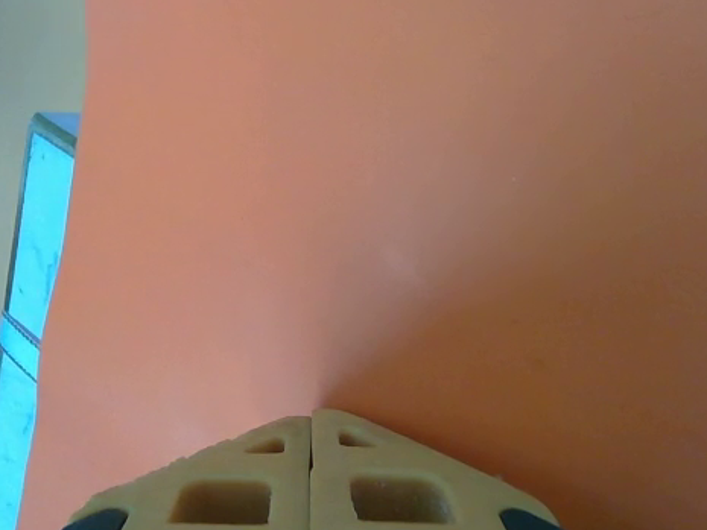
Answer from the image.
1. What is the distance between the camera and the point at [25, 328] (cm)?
Approximately 13.7 cm
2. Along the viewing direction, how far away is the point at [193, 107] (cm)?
Approximately 9.2 cm
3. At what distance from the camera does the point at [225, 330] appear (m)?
Approximately 0.100 m
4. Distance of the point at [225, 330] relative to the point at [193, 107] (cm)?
Approximately 3.7 cm
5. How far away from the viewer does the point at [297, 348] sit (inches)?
Approximately 3.7 in
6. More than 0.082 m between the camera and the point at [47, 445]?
Yes
